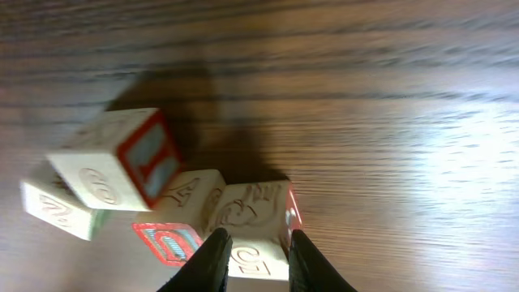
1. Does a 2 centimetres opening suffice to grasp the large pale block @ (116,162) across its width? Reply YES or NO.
NO
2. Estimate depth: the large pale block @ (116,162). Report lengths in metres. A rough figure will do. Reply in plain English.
From where the picture was taken, the large pale block @ (116,162) is about 0.09 metres away.
